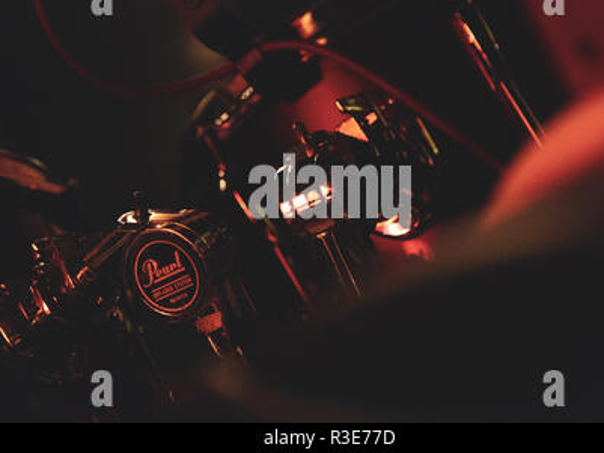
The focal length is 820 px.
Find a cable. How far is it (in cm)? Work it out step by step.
Location: (389, 91)
Endpoints: (268, 42), (503, 166)
Size in pixels = √((503 - 268)² + (166 - 42)²) = 266 px
Real size ≈ 17.0 cm
Depth = focal length × real size / size in pixels = 820 × 17.0 / 266 = 52.4 cm
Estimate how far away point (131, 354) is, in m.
0.660
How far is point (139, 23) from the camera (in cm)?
65.9
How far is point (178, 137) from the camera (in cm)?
65.8
